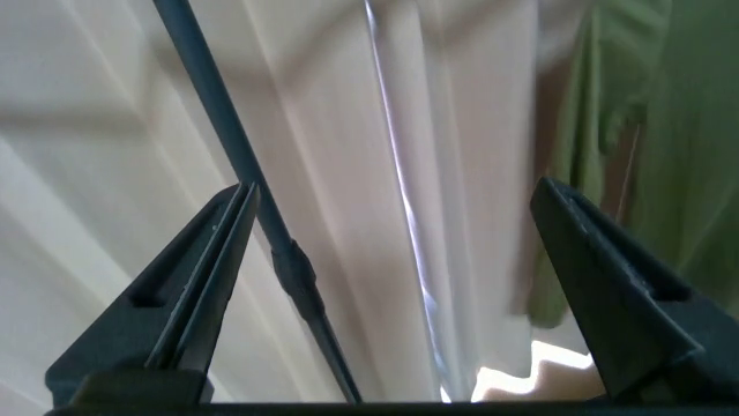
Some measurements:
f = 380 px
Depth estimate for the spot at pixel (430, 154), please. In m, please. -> ~0.472 meters
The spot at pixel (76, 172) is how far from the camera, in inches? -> ~15.8 inches
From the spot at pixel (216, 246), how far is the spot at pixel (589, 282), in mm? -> ~118 millimeters
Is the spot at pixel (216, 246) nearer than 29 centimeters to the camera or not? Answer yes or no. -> yes
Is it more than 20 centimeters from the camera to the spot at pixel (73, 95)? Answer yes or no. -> yes
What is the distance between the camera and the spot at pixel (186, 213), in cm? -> ~50.4 centimeters
